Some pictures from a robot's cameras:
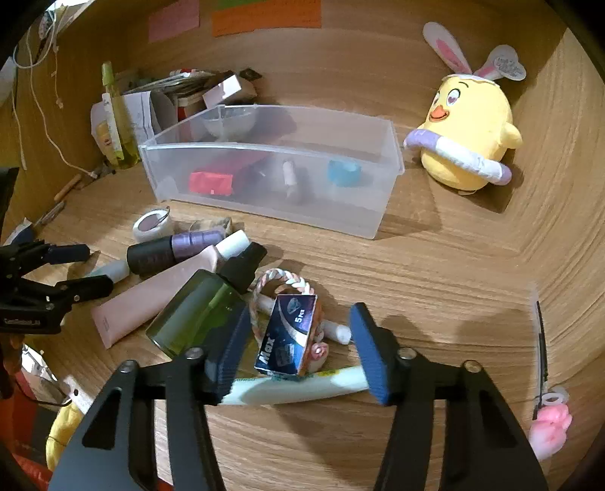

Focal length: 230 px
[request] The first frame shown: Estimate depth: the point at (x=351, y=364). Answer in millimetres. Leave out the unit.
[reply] 129
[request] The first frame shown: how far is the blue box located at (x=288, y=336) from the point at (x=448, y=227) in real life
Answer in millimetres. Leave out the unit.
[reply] 215
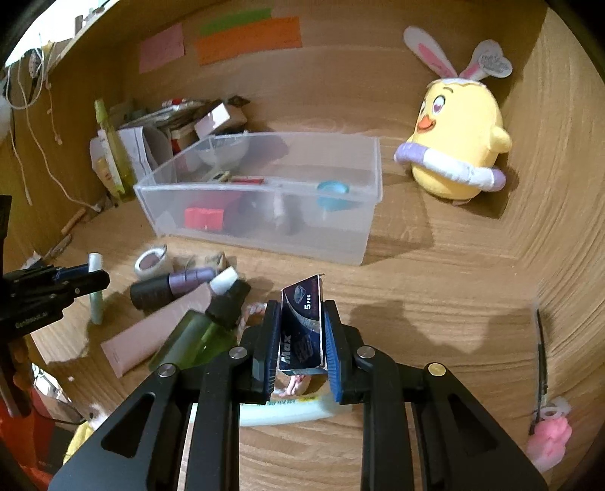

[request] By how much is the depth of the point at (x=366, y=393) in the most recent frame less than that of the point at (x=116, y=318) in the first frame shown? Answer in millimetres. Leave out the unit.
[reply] 68
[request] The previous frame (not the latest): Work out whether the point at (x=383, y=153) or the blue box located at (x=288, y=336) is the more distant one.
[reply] point at (x=383, y=153)
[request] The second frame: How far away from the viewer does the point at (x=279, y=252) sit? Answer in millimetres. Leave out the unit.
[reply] 229
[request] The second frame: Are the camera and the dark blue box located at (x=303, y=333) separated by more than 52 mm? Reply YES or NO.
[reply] YES
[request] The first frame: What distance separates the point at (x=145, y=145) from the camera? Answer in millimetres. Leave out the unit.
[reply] 190
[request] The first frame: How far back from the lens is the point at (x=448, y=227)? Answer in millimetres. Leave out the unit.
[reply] 221
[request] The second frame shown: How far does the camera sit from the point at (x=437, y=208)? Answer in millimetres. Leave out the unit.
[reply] 269
